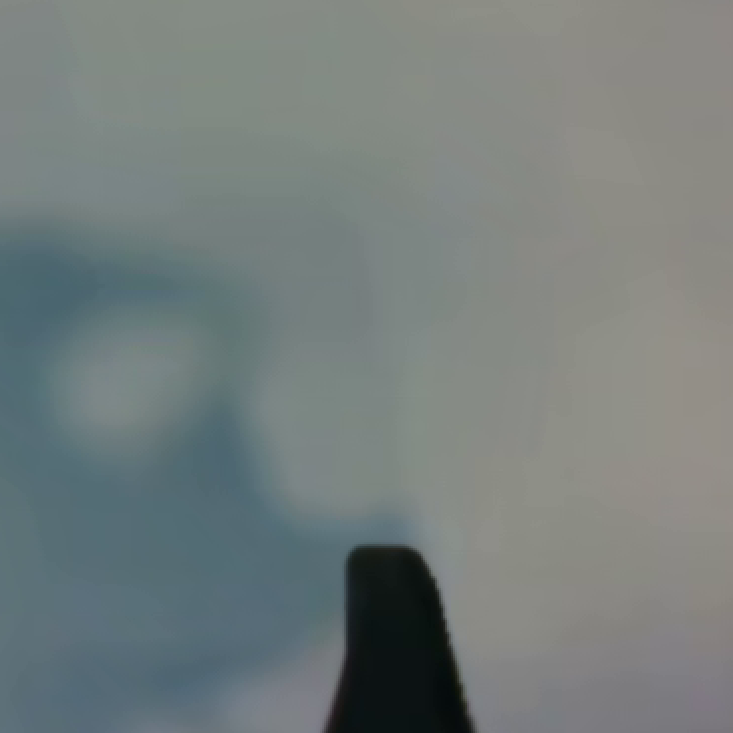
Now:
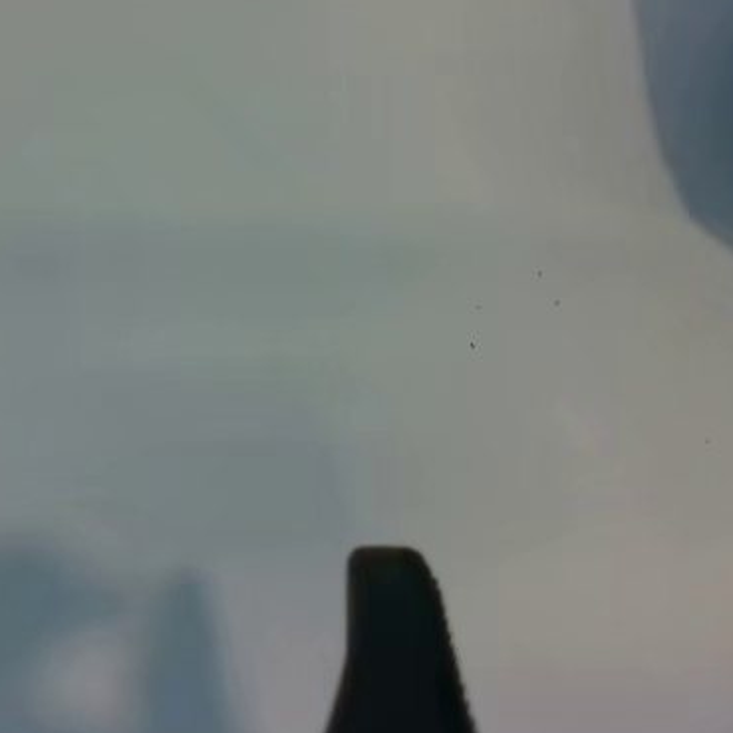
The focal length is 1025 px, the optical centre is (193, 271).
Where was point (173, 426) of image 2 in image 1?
[204, 282]
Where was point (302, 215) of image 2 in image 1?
[361, 38]
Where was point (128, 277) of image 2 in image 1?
[158, 107]
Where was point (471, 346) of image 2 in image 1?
[542, 202]
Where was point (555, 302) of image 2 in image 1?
[642, 153]
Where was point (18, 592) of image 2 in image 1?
[36, 456]
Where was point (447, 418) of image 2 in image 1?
[508, 283]
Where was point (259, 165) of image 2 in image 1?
out of view
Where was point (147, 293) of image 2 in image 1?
[180, 126]
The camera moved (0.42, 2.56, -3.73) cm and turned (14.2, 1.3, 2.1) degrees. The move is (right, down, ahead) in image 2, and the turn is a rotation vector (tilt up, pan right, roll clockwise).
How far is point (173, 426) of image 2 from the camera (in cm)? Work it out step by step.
In image 1: (204, 282)
Lens distortion: small
Corrected for the turn = (204, 282) rotated by (-14.2, -1.3, -2.1) degrees = (186, 542)
Disparity in y = 542 - 426 = 116 px
Pixels from centre = 542 - 271 = 271 px
Depth = (focal length * move down - pixels from centre * move ahead) / disparity = (1025 * 2.56 - 271 * (-3.73)) / 116 = (2624 - (-1010.83)) / 116 = 3634.83 / 116 = 31.3 cm
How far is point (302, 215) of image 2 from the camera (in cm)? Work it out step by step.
In image 1: (361, 38)
Lens distortion: small
Corrected for the turn = (361, 38) rotated by (-14.2, -1.3, -2.1) degrees = (329, 291)
Disparity in y = 291 - 215 = 76 px
Pixels from centre = 291 - 271 = 20 px
Depth = (focal length * move down - pixels from centre * move ahead) / disparity = (1025 * 2.56 - 20 * (-3.73)) / 76 = (2624 - (-74.6)) / 76 = 2698.6 / 76 = 35.5 cm
